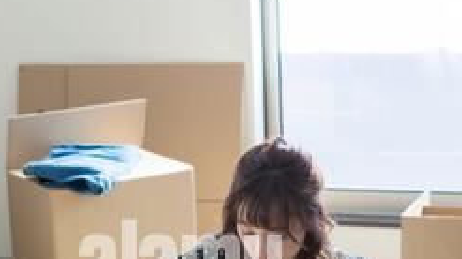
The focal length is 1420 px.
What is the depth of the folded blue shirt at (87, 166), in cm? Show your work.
Endpoints: (22, 167), (132, 170)
Physical size ≈ 29.2 cm
Size in the image = sqrt((132 - 22)^2 + (170 - 167)^2) = 110 px
Depth = focal length * physical size / size in the image = 1420 * 29.2 / 110 = 376.9 cm
